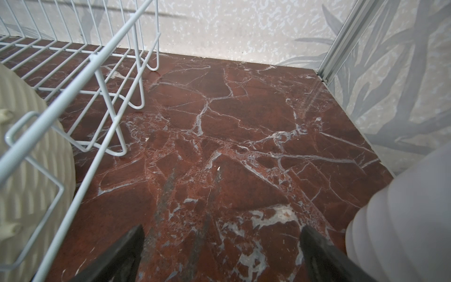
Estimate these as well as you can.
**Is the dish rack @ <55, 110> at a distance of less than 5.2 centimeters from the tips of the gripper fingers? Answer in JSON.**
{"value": false}

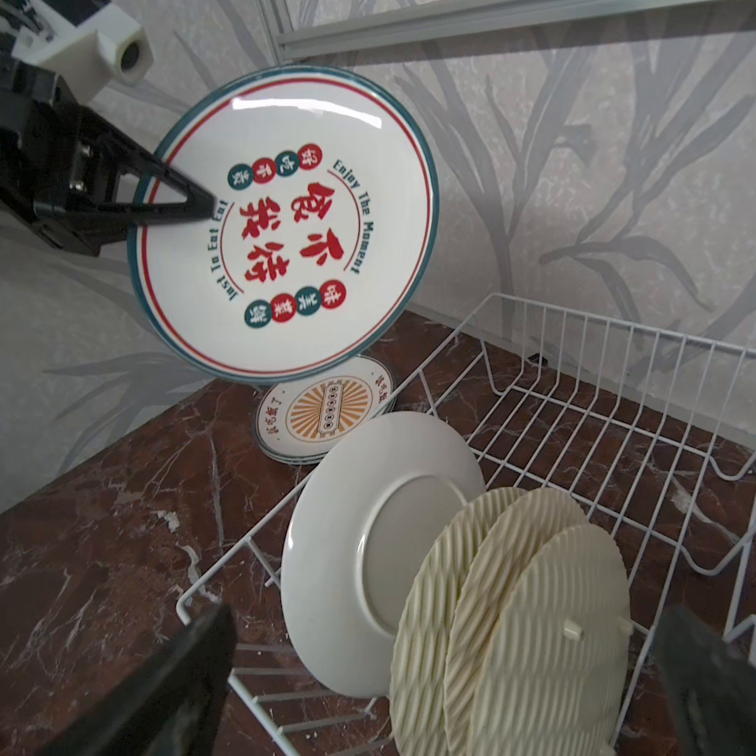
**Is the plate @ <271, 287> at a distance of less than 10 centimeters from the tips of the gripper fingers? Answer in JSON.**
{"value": false}

